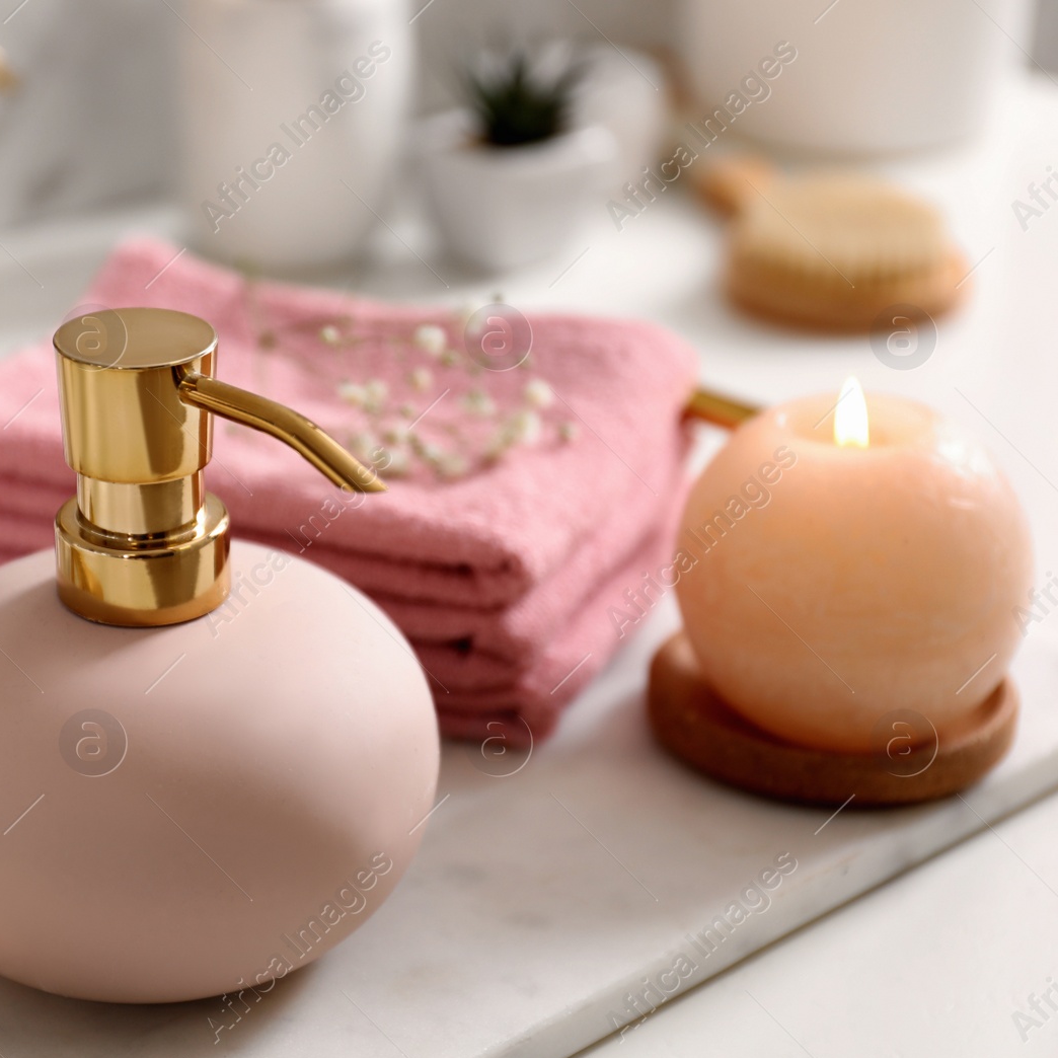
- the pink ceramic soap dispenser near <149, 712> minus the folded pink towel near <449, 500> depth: -11.3 centimeters.
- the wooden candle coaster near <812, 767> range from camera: 56.2 centimeters.
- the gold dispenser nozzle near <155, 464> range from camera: 48.5 centimeters.
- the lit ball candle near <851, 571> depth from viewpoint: 53.3 centimeters.
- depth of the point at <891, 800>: 56.2 centimeters.
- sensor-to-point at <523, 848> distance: 55.8 centimeters.
